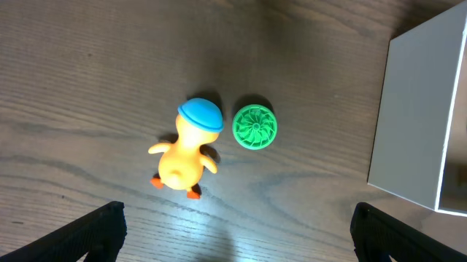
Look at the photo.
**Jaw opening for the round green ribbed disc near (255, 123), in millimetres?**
About 50 mm

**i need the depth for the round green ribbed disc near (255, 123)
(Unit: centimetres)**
About 26.8 cm

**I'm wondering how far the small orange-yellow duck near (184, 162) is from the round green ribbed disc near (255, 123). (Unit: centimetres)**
About 9.0 cm

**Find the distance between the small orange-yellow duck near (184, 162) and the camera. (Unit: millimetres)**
About 253 mm

